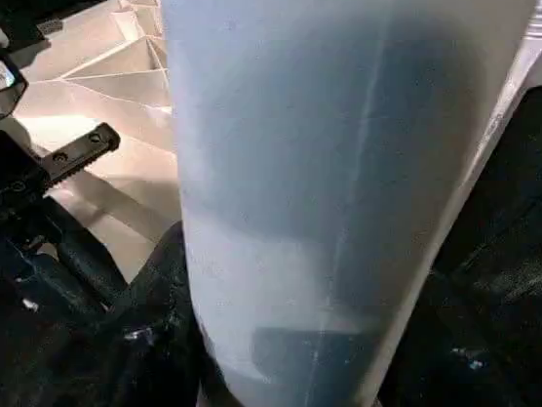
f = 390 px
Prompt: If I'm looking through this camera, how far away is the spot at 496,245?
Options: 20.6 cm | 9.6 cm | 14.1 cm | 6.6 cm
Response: 20.6 cm

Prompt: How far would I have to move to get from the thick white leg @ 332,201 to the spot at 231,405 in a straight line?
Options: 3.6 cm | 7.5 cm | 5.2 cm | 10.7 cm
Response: 5.2 cm

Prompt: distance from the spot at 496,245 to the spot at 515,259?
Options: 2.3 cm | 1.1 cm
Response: 1.1 cm

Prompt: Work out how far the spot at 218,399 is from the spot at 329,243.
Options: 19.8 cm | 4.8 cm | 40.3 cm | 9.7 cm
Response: 4.8 cm

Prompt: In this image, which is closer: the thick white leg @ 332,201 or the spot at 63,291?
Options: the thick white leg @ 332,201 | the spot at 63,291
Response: the thick white leg @ 332,201

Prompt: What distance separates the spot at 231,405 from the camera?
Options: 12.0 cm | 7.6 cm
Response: 7.6 cm

